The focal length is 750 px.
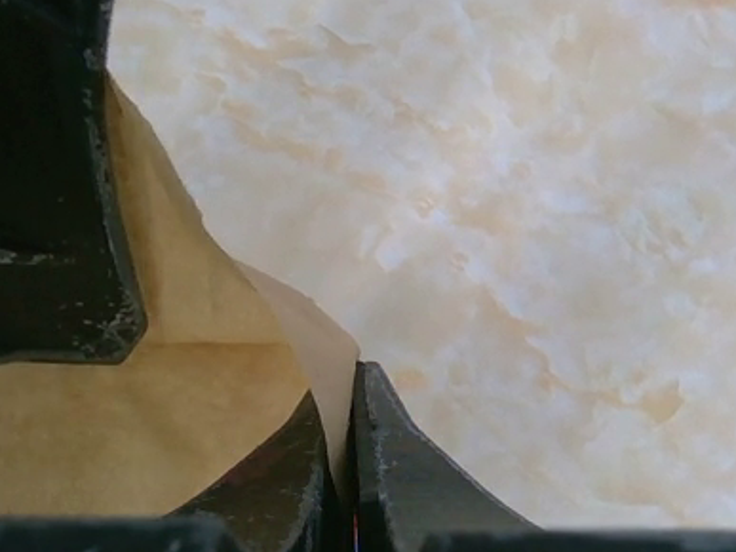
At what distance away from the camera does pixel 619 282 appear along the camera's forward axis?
333 millimetres

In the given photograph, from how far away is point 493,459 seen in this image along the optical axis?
0.312 metres

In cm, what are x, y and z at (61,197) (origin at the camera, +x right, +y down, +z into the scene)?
(-5.1, -1.3, 12.4)

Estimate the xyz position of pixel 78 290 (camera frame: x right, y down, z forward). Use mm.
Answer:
(-54, 3, 139)

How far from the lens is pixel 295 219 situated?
1.075 feet

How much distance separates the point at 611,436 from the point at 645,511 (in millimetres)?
33

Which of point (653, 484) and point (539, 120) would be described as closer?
point (653, 484)

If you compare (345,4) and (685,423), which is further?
(345,4)

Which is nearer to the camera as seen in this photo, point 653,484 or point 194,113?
point 653,484

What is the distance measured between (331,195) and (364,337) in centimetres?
6.5

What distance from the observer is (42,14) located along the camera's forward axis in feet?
0.317

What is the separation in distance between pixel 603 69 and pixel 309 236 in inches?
6.42

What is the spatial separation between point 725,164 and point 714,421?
0.395ft

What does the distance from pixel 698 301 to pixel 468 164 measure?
0.121 m

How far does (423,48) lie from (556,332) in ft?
0.475

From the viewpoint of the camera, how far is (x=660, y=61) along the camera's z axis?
358 mm

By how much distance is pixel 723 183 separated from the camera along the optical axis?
0.347m

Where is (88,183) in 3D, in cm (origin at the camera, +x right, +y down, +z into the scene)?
(-4.7, -1.5, 12.4)

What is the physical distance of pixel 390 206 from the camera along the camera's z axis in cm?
33.2

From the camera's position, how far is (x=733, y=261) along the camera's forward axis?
1.111ft

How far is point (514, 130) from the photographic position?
344 mm
